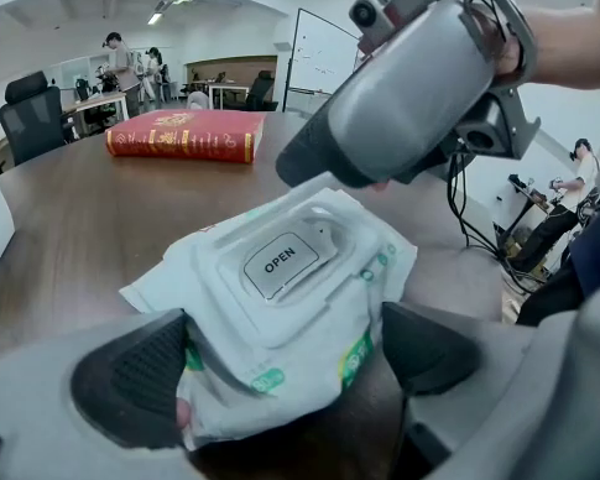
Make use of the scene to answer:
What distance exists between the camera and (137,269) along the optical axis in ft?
0.38

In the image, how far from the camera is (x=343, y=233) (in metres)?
0.13

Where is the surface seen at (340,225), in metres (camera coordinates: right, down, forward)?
(0.029, -0.010, 0.133)

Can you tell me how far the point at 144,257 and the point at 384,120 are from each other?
178 millimetres

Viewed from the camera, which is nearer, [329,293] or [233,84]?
[329,293]

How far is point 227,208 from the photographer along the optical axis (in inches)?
7.32

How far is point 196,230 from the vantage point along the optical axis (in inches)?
6.16

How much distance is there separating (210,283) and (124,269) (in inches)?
3.61

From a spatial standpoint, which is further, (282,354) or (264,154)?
(264,154)

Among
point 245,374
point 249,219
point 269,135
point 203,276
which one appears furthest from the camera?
point 269,135

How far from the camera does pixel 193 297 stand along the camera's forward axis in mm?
88

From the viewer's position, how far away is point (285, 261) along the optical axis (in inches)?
4.24

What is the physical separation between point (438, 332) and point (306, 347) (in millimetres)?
55

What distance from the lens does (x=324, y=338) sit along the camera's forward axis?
84mm

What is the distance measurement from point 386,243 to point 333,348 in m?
0.08

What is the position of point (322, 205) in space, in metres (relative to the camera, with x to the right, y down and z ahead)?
(0.018, -0.028, 0.150)

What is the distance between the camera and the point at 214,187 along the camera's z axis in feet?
0.68

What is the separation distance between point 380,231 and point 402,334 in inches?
3.10

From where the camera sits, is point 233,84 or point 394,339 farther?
point 233,84

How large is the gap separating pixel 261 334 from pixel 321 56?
2710 mm

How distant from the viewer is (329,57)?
1.70m

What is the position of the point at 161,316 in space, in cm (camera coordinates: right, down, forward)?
(-5.7, 3.3, 6.5)

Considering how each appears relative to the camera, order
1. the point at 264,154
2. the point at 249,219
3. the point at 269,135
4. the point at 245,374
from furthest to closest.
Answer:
1. the point at 269,135
2. the point at 264,154
3. the point at 249,219
4. the point at 245,374
